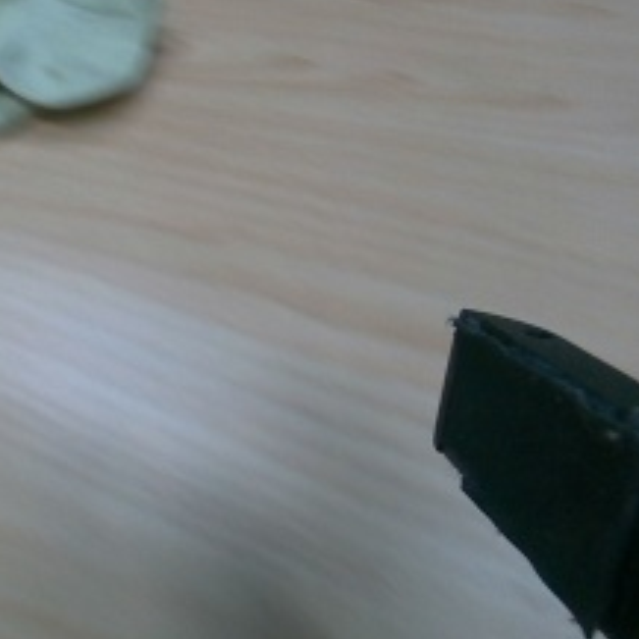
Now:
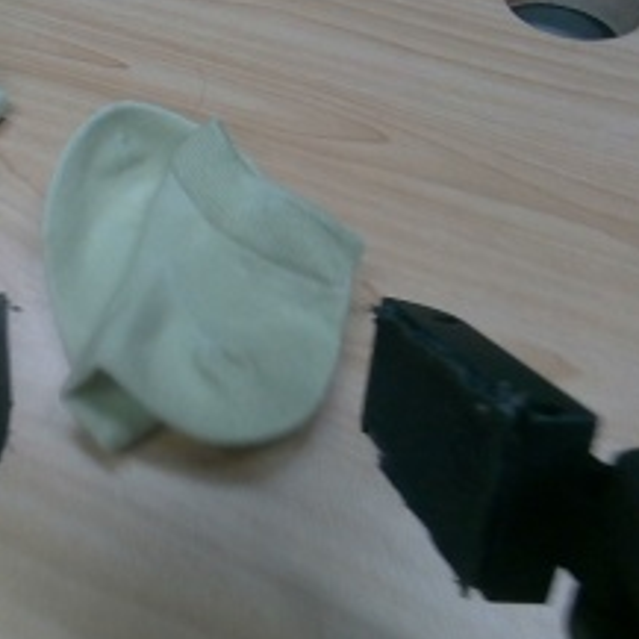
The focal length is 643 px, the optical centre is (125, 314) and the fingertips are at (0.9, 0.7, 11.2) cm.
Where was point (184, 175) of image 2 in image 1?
out of view
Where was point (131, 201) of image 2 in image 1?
[16, 12]
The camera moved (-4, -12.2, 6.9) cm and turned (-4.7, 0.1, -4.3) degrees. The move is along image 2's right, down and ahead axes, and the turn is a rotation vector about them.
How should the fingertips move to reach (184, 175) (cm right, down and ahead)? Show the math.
Same point in image 1: out of view, so can't triangulate
Depth ≈ 18.3 cm
Right of the camera = (x - centre x) * depth / focal length = (184 - 125) * 18.3 / 643 = 1.7 cm
Down from the camera = (y - centre y) * depth / focal length = (175 - 314) * 18.3 / 643 = -4.0 cm
From the fingertips = (right, down, depth) - fingertips = (1.7, -4.0, 18.3) - (0.9, 0.7, 11.2) = (0.8, -4.7, 7.1) cm
If I closed now, would that point be between the fingertips? no
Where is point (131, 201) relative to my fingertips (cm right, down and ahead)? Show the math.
Same point in image 1: (16, 12)
Lens distortion: small
Without the rotation = (16, 12) rotated by (4.7, -0.1, 4.3) degrees = (36, -63)
Disparity in y = -63 - 201 = -264 px
Pixels from centre = -63 - 314 = -377 px
Depth = (focal length * move down - pixels from centre * move ahead) / disparity = (643 * (-12.2) - (-377) * 6.9) / (-264) = (-7844.6 - (-2601.3)) / (-264) = -5243.3 / (-264) = 19.9 cm
Right of the camera = (x - centre x) * depth / focal length = (131 - 125) * 19.9 / 643 = 0.2 cm
Down from the camera = (y - centre y) * depth / focal length = (201 - 314) * 19.9 / 643 = -3.5 cm
From the fingertips = (right, down, depth) - fingertips = (0.2, -3.5, 19.9) - (0.9, 0.7, 11.2) = (-0.7, -4.2, 8.7) cm
If I closed now, would that point be between the fingertips? no
